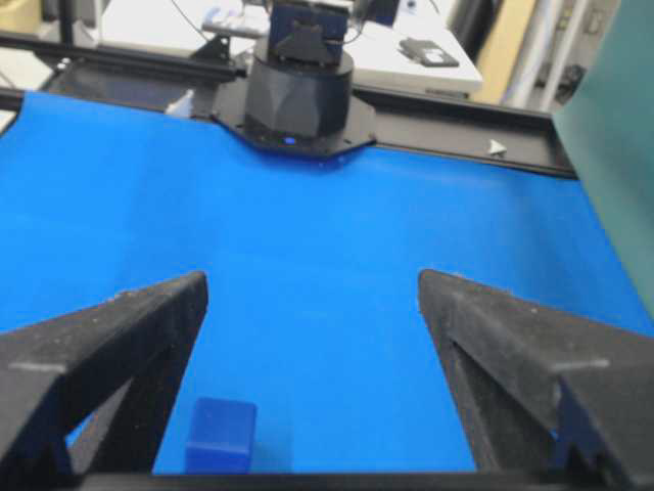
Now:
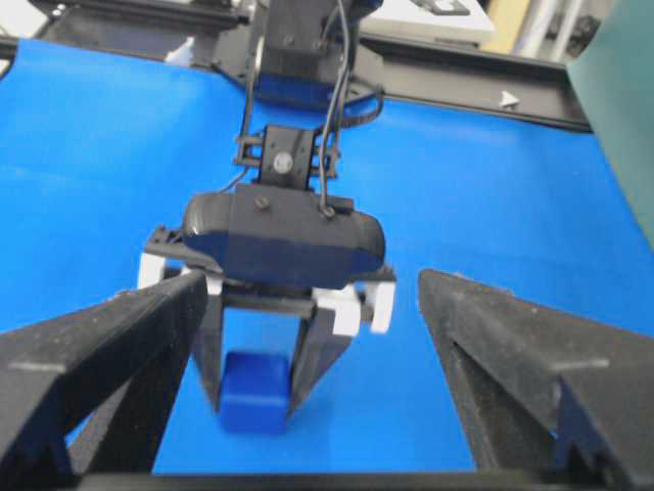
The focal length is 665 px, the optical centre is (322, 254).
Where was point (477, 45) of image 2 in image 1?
[467, 95]
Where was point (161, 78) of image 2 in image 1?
[161, 128]
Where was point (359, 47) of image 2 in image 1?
[352, 98]
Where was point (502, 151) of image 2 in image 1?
[490, 198]
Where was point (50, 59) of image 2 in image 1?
[55, 111]
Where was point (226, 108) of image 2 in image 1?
[224, 157]
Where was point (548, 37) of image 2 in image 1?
[537, 85]
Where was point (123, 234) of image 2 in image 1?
[123, 279]
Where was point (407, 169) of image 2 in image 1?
[398, 215]
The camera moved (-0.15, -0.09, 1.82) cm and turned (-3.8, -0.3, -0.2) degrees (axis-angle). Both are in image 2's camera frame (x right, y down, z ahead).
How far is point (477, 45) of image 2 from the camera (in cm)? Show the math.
Same point in image 1: (467, 95)
Lens distortion: small
Corrected for the turn = (467, 95) rotated by (3.8, 0.3, 0.2) degrees = (474, 48)
Parallax in x = 474 − 477 = -3 px, too small to triangulate
Depth ≈ 120.4 cm
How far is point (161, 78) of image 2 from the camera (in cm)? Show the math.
Same point in image 1: (161, 128)
Lens distortion: small
Corrected for the turn = (161, 128) rotated by (3.8, 0.3, 0.2) degrees = (163, 81)
Parallax in y = 81 − 78 = 3 px, too small to triangulate
Depth ≈ 73.0 cm
